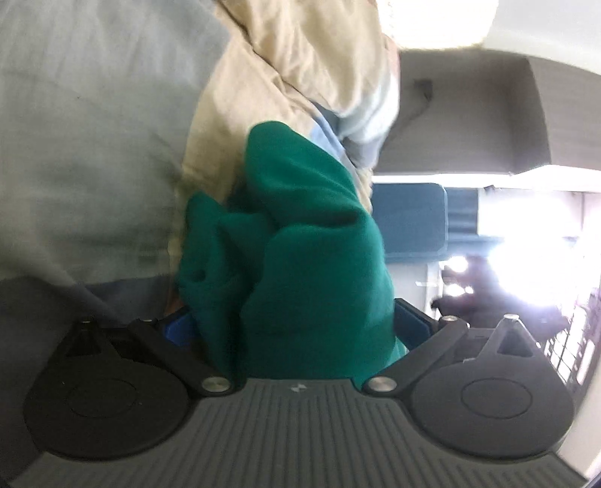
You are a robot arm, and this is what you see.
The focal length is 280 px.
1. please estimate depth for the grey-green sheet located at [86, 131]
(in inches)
3.2 inches
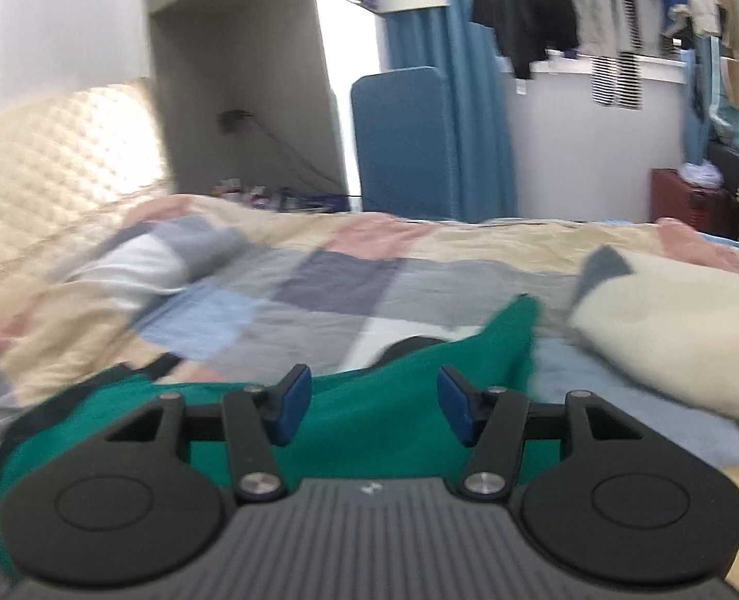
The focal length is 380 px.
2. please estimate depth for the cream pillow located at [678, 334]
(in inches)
11.3 inches
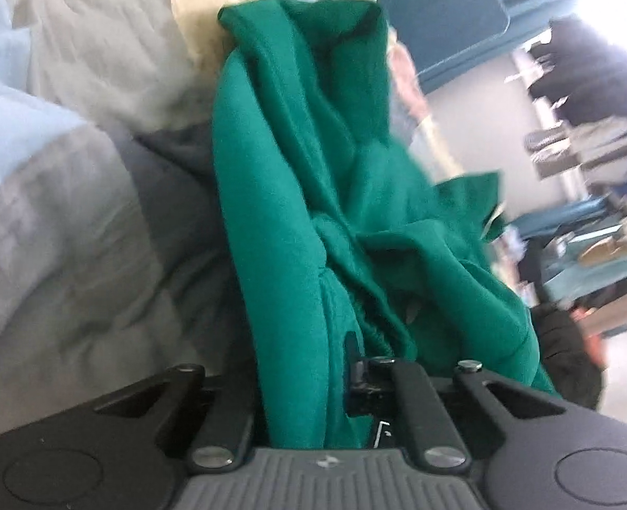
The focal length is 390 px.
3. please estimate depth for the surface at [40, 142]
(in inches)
5.5 inches
